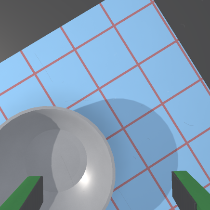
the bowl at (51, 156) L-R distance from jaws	left: 65mm
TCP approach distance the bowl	148mm
